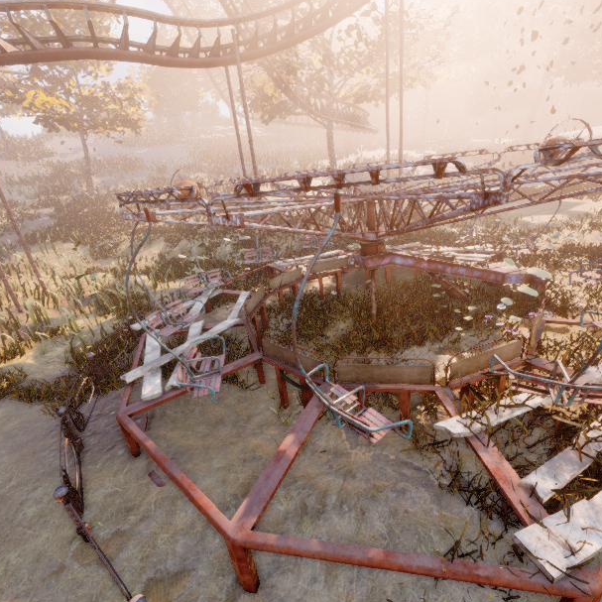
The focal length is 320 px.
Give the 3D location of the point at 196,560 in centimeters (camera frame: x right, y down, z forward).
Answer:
(-130, 325, 396)

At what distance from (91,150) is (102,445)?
5855 cm

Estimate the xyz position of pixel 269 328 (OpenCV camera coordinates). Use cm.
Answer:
(-92, 81, 921)

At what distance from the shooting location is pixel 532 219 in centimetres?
1661

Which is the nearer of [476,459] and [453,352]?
[476,459]

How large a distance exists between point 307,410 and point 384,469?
138 centimetres

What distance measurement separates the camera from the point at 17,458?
590cm

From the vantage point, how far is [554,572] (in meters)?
2.60

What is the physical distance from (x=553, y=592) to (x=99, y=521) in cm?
544

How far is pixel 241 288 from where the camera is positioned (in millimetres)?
13081

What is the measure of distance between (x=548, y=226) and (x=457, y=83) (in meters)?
77.7

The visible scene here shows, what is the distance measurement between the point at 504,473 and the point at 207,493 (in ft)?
13.3

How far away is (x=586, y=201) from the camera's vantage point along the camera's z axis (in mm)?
17812

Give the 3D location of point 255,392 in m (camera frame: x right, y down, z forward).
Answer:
(-1.06, 2.14, 7.42)

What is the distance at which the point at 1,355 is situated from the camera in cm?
946

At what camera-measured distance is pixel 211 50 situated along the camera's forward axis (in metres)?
13.5

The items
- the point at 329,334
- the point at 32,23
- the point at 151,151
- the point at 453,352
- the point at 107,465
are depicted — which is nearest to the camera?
the point at 107,465

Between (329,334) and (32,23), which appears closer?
(329,334)

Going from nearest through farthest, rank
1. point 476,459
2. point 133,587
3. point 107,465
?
point 133,587
point 476,459
point 107,465

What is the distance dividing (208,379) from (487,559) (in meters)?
4.09

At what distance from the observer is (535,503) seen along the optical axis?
3.22 m

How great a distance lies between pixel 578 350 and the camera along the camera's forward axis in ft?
21.4

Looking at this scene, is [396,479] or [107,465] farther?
[107,465]
